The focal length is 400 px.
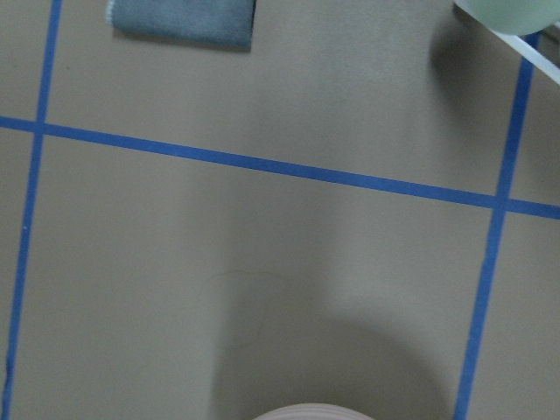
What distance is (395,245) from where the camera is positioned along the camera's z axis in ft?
1.069

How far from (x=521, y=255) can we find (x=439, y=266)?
0.061m

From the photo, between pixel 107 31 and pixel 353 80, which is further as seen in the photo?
pixel 107 31

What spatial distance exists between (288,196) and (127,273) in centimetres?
16.0

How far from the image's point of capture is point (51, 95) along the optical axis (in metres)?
0.365

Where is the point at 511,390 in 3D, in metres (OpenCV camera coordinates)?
(0.181, 0.143, 0.317)

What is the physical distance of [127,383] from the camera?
36.5 cm

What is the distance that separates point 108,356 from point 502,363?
33.5 centimetres

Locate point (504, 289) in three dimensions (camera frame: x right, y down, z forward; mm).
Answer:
(174, 63, 315)

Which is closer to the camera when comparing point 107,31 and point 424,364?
point 424,364

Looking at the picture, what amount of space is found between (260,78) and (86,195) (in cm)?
18.7

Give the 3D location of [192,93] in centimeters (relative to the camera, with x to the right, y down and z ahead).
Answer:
(-7.5, -9.9, 34.5)

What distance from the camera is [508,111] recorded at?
310 mm

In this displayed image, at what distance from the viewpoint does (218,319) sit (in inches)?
13.77

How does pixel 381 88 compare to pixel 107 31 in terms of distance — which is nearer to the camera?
pixel 381 88

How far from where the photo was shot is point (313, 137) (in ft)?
1.089

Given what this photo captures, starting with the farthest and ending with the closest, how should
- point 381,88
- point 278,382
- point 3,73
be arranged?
1. point 3,73
2. point 278,382
3. point 381,88

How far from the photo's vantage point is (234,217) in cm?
34.4

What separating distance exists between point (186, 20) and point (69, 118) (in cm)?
13.7

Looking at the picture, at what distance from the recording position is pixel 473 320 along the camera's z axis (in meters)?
0.319

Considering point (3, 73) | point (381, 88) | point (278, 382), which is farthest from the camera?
point (3, 73)

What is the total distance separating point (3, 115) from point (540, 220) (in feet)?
1.538

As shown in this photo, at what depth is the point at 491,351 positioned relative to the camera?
1.044 feet
